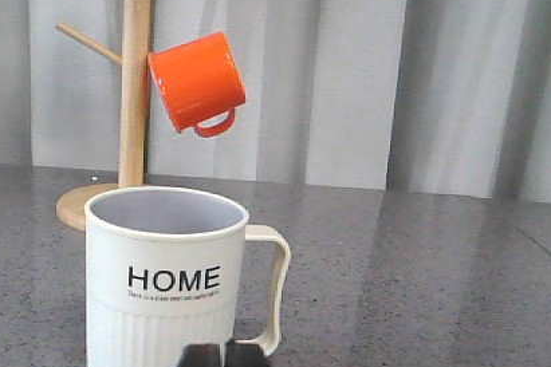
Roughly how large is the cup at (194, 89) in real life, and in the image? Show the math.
True size ≈ 6.9 cm
Edges: (162, 101), (238, 74)
Size in pixels = √((238 − 162)² + (101 − 74)²) = 81 px
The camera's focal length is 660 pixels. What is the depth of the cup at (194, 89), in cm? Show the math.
Distance from the camera = focal length × true size / size in pixels = 660 × 6.9 / 81 = 56.2 cm
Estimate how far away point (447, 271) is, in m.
0.55
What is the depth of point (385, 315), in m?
0.46
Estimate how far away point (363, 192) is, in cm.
76.1
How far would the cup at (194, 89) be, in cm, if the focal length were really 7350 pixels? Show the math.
Distance from the camera = focal length × true size / size in pixels = 7350 × 6.9 / 81 = 626.1 cm
